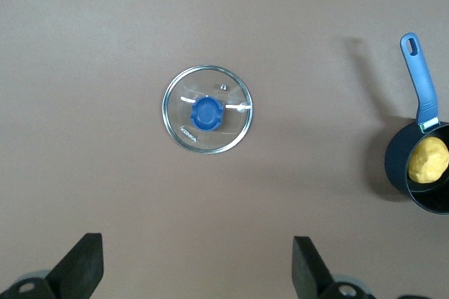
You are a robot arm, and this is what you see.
From the tips of the fingers, how far forward along the approach axis is the blue knob in inches?
That'd be 16.4 inches.
